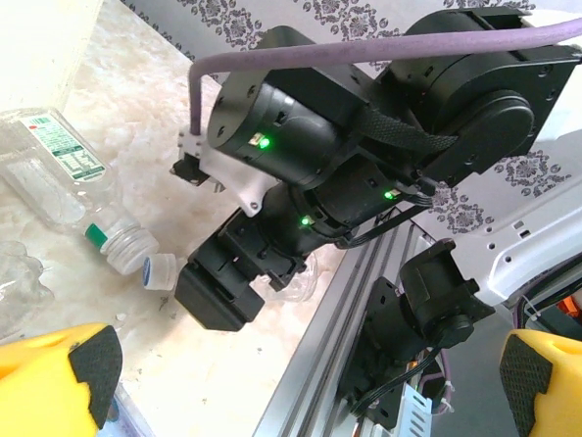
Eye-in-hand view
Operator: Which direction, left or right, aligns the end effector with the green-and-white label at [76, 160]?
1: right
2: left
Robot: 2
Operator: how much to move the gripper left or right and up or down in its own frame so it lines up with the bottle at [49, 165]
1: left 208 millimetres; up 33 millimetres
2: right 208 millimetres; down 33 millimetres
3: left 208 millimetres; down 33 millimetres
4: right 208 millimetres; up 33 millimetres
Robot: 3
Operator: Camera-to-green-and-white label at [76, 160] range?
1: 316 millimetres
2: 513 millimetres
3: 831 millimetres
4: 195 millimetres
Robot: 1
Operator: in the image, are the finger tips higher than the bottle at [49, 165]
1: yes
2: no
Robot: 2
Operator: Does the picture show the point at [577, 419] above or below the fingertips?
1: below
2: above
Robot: 1
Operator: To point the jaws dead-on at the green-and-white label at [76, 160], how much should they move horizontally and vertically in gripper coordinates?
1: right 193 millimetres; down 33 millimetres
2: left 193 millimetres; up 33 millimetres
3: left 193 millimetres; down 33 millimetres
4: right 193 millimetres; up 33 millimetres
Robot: 3
